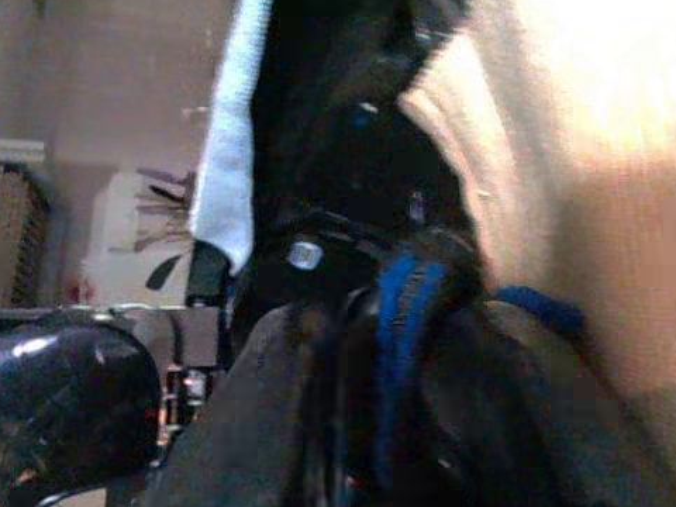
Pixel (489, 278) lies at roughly 9.9 centimeters from the camera.
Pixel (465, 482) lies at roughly 7.4 centimeters from the camera.
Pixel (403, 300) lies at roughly 9.2 centimeters from the camera.
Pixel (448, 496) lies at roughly 7.7 centimeters from the camera.
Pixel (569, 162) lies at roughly 8.2 centimeters from the camera.
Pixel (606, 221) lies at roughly 7.5 centimeters from the camera.
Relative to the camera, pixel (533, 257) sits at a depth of 9.0 centimeters.
